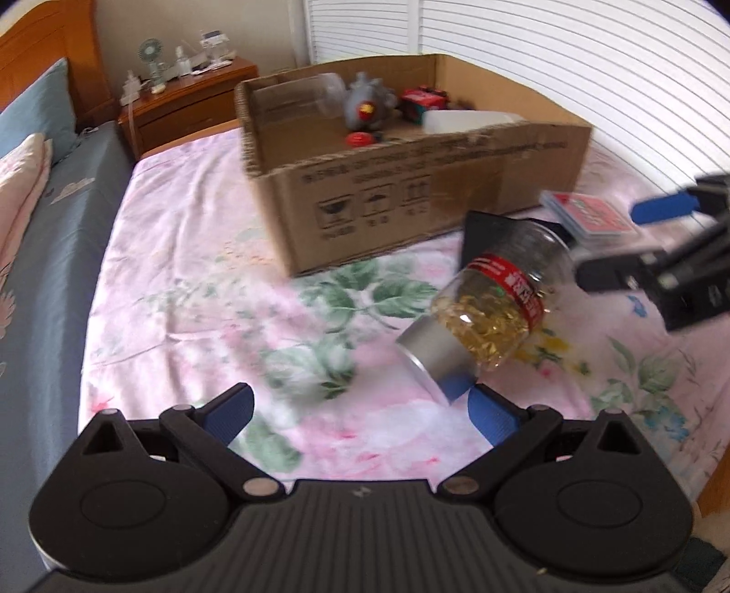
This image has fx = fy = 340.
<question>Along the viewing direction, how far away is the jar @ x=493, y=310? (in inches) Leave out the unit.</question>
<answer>5.1</answer>
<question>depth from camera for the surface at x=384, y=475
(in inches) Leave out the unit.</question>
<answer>5.5</answer>
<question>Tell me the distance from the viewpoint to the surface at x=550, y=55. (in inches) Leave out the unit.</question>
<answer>15.4</answer>
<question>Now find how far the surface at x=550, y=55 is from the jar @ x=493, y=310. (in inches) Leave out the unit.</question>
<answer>22.7</answer>
